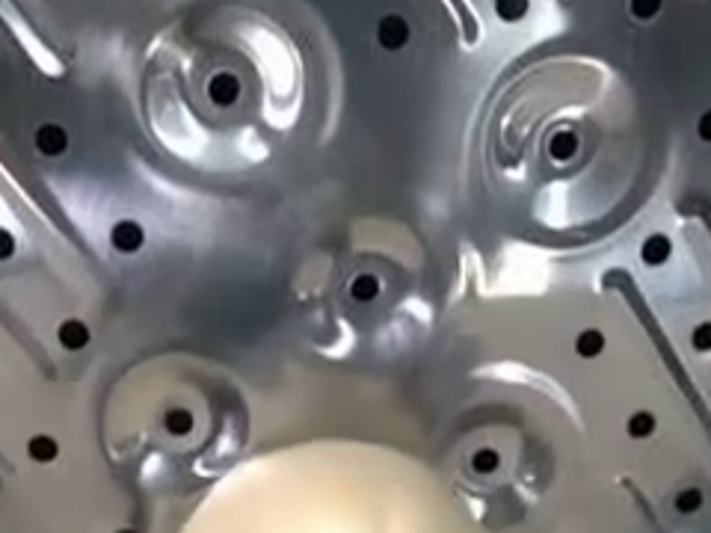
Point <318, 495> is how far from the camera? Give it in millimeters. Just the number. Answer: 218
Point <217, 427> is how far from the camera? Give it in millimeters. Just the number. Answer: 211
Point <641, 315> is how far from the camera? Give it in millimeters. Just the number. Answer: 221
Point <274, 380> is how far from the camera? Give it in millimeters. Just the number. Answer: 211
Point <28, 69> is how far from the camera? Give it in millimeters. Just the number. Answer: 190
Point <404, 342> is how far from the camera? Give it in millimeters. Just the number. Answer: 213
